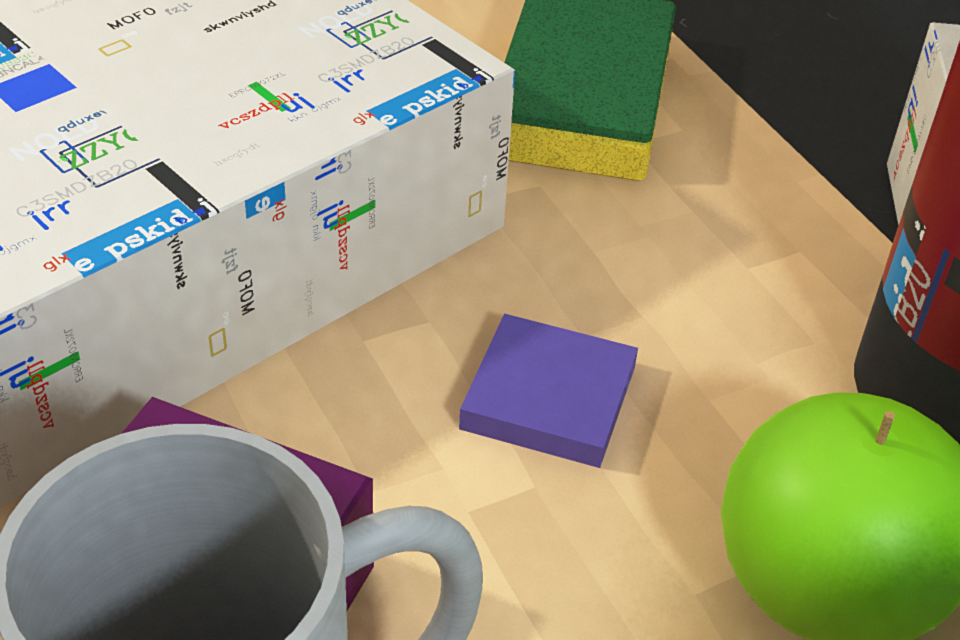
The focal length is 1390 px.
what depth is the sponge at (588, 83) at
54.4 centimetres
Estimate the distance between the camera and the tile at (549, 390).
44.5 centimetres
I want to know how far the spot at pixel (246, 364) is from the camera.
45.6 centimetres
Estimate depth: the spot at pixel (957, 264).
39.8 centimetres
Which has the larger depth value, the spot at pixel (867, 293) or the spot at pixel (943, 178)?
The spot at pixel (867, 293)
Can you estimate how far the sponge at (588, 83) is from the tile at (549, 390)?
15.3 centimetres
